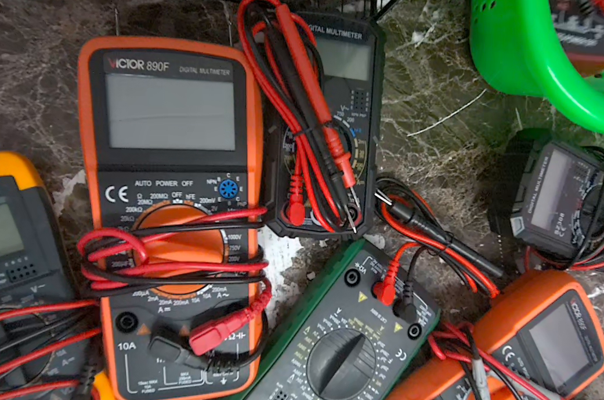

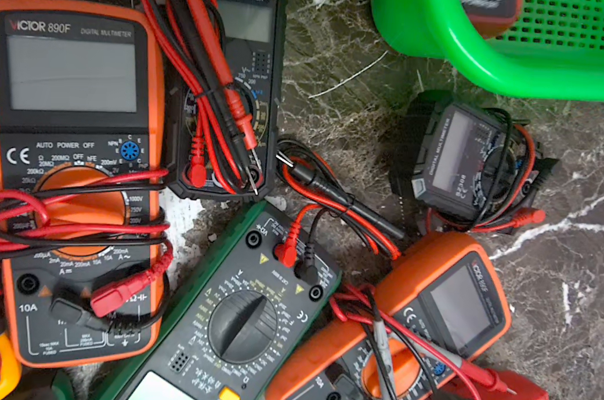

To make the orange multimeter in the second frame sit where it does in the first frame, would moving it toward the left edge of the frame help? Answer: no
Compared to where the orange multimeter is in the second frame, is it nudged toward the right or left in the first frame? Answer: right
